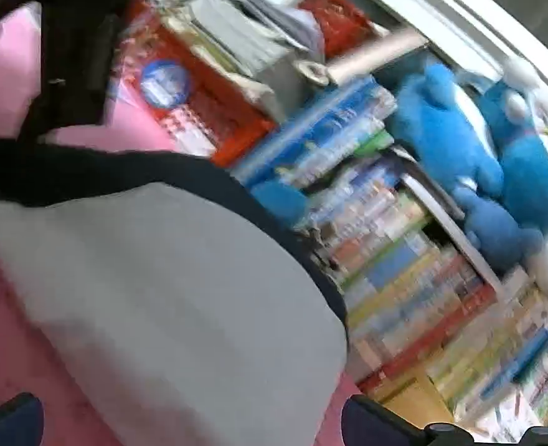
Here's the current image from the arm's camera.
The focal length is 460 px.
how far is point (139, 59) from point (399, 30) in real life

40.1 centimeters

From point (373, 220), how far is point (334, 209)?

5.4 centimeters

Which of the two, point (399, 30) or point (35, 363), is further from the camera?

point (399, 30)

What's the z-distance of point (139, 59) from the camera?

69.5 centimeters

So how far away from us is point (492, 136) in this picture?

61.8 centimeters

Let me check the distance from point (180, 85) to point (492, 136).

46.1 centimeters

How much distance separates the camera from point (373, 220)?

62.0 centimeters

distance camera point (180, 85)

66.8 centimeters

